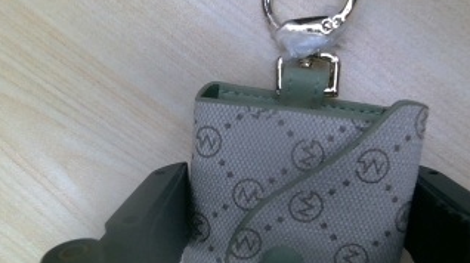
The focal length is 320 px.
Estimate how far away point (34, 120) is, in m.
0.113
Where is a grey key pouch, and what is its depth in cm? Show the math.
Position in the image: (305, 160)
Edges: (194, 203), (406, 222)
Size in pixels = √((406 - 194)² + (222 - 203)²) = 213 px
Actual size ≈ 4.9 cm
Depth = focal length · actual size / size in pixels = 320 · 4.9 / 213 = 7.4 cm
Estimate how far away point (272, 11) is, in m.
0.099
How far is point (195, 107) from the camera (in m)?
0.076
